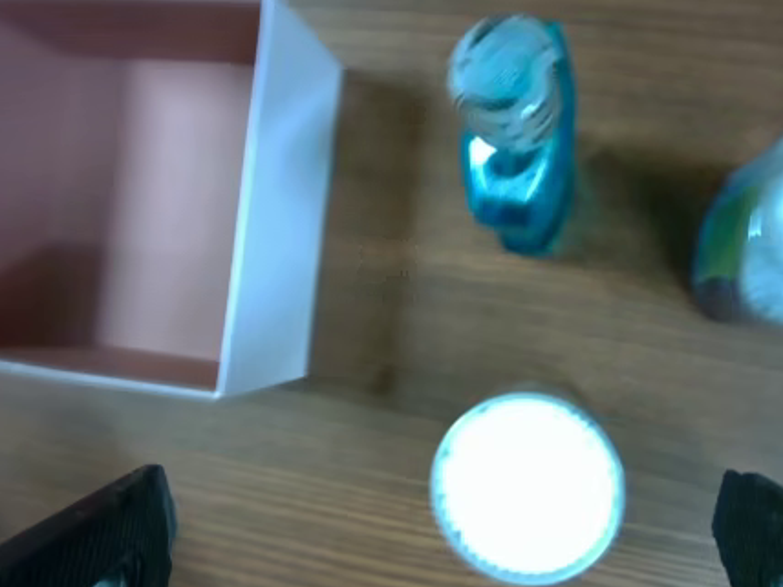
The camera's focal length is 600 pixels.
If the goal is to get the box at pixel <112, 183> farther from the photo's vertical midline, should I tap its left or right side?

right

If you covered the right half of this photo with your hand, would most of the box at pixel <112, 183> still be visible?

yes

